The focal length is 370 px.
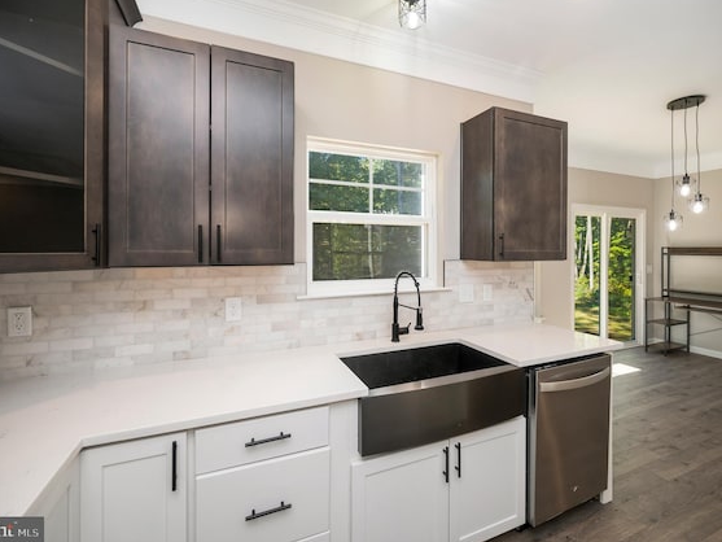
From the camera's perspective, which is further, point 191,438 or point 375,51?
point 375,51

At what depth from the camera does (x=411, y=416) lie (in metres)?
1.48

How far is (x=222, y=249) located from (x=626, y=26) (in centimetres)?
259

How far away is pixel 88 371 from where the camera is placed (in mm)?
1709

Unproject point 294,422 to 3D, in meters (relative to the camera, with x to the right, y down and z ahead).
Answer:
(-0.24, 0.55, 1.34)

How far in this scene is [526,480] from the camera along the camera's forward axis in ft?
6.00

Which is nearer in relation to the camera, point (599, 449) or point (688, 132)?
point (599, 449)

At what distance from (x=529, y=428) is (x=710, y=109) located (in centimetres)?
371

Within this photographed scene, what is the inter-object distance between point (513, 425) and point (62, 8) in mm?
2495

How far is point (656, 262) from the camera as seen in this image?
553 cm

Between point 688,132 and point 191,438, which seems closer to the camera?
point 191,438

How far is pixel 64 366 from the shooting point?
66.0 inches

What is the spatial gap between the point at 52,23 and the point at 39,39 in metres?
0.08

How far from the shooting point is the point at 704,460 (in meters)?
2.51

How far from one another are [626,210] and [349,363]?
5.35 m

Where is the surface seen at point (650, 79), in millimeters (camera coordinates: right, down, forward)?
(2248, -1485, 2786)

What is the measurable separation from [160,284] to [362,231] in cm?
117

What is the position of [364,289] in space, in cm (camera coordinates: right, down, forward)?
(3, 12, 231)

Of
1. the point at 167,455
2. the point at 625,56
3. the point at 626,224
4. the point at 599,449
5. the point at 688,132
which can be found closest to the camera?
the point at 167,455

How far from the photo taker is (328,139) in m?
2.14

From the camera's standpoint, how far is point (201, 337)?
1.89 metres

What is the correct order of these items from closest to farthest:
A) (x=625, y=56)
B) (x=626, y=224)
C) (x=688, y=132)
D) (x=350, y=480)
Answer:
(x=350, y=480) < (x=625, y=56) < (x=688, y=132) < (x=626, y=224)

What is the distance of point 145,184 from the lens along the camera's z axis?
149cm
